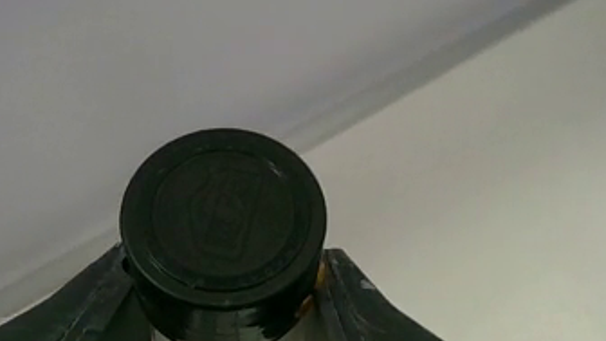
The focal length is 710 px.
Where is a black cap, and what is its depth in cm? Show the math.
Pixel: (220, 215)
Endpoints: (123, 242), (321, 242)
Size in pixels = 321 − 123 = 198 px
True size ≈ 2.9 cm
Depth = focal length × true size ÷ size in pixels = 710 × 2.9 ÷ 198 = 10.4 cm
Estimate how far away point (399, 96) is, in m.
0.614
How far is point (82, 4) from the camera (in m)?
0.418
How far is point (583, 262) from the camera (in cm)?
51.1
